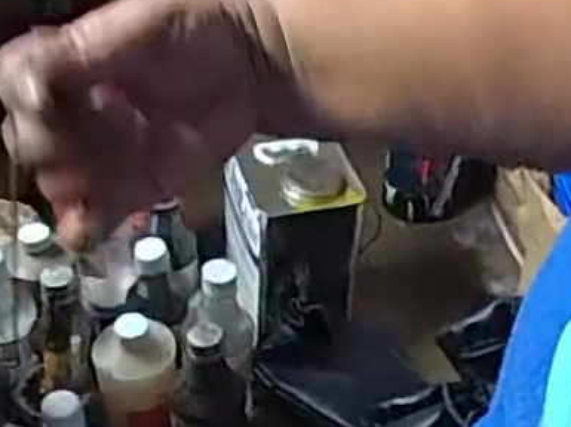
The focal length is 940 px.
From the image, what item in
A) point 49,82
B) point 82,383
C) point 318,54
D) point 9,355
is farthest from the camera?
point 9,355

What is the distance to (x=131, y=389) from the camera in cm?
82.7

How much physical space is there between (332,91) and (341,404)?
49.6 cm

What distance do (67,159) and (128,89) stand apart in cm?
3.6

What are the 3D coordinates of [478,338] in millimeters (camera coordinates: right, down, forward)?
(123, 80, 596)

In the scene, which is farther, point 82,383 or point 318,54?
point 82,383

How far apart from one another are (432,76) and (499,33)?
0.032m

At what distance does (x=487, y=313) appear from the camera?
59.1 cm

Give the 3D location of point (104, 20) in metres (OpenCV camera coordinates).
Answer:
(-0.072, -0.077, 0.379)

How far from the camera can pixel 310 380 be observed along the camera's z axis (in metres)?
0.870

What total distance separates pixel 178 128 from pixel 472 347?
0.294m

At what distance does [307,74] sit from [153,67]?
2.72 inches

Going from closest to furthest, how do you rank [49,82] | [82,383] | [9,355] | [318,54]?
[49,82] → [318,54] → [82,383] → [9,355]

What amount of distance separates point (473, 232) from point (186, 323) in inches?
16.15

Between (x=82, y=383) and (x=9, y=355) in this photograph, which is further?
(x=9, y=355)

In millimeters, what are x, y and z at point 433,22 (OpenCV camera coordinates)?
(61, -78, 390)

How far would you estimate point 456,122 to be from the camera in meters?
0.407

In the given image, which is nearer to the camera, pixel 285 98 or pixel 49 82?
pixel 49 82

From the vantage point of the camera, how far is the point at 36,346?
86.3cm

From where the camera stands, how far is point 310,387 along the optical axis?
0.865 m

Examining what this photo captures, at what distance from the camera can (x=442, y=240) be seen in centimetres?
113.3

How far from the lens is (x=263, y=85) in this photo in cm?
39.4

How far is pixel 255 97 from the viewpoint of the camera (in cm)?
39.6
